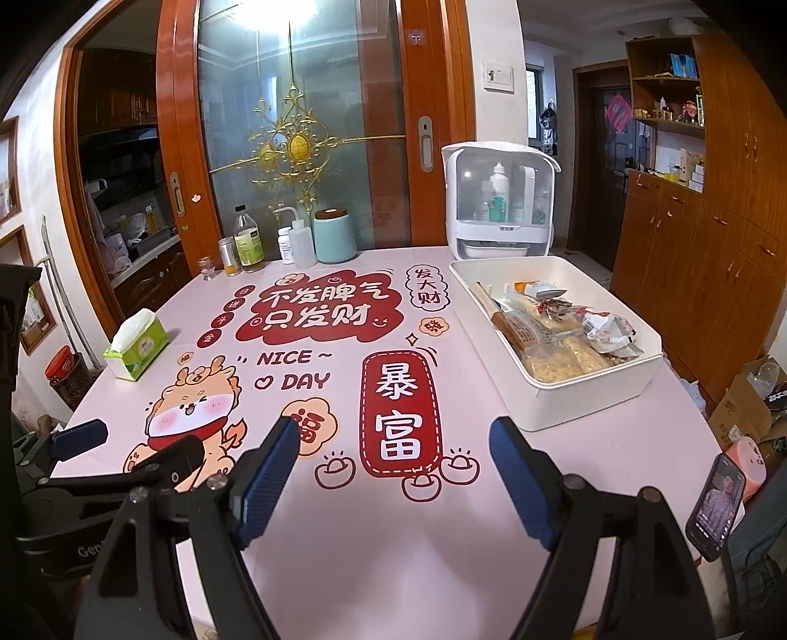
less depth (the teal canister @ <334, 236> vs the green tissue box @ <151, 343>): The green tissue box.
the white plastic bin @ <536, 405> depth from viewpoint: 27.8 cm.
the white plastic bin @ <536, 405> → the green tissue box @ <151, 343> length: 66.7 cm.
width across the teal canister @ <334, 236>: 10.6 cm.
